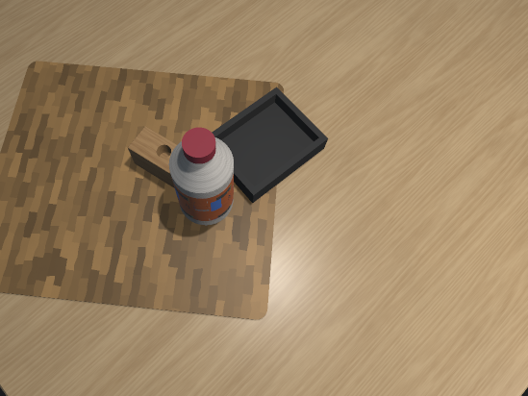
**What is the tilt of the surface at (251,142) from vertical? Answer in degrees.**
90

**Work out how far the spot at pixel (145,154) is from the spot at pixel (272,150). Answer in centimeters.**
15.0

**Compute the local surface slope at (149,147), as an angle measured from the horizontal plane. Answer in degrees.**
0

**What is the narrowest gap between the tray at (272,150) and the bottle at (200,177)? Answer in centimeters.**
0.7

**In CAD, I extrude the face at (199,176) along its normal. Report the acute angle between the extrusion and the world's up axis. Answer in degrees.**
57

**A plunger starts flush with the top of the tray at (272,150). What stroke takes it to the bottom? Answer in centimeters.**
1.8

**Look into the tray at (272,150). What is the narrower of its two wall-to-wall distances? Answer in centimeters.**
7.7

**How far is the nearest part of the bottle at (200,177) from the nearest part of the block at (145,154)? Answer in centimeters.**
0.5

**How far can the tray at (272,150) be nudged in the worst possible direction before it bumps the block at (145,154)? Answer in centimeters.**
2.7

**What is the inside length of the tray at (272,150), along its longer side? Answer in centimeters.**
9.8

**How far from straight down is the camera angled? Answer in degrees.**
21

